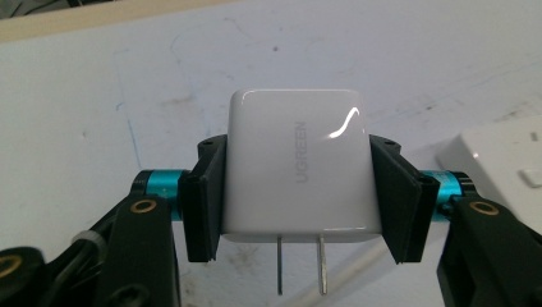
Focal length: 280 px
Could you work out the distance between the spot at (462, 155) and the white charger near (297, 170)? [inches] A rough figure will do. roughly 6 in
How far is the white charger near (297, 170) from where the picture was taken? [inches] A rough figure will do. roughly 4 in
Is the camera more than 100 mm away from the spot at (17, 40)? yes
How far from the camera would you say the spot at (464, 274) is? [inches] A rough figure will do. roughly 3 in
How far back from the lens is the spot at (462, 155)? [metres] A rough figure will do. roughly 0.19 m
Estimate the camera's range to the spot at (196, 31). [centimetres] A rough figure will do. roughly 28 cm
